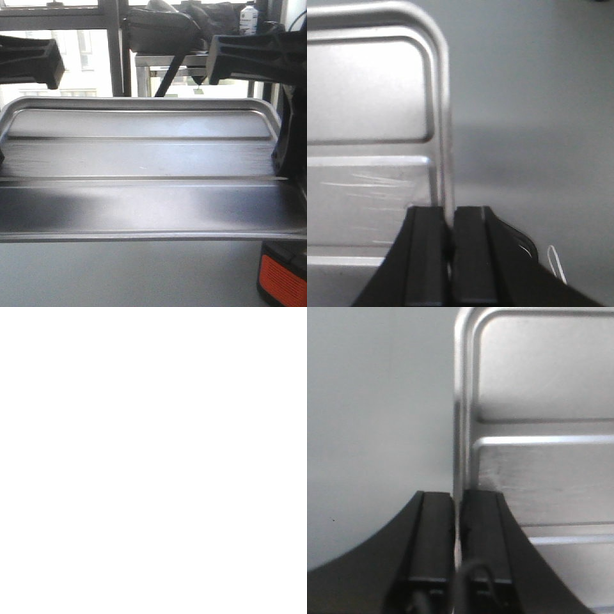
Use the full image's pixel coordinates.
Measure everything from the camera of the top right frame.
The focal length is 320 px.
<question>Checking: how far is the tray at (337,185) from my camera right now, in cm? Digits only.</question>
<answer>12.8</answer>
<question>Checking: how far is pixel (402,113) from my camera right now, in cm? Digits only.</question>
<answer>11.8</answer>
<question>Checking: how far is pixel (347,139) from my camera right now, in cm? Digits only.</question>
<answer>12.3</answer>
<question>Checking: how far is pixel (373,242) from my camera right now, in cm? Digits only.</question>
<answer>13.6</answer>
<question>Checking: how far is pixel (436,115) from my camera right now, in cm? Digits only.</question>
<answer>11.5</answer>
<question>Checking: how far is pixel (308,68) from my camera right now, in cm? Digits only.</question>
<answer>11.7</answer>
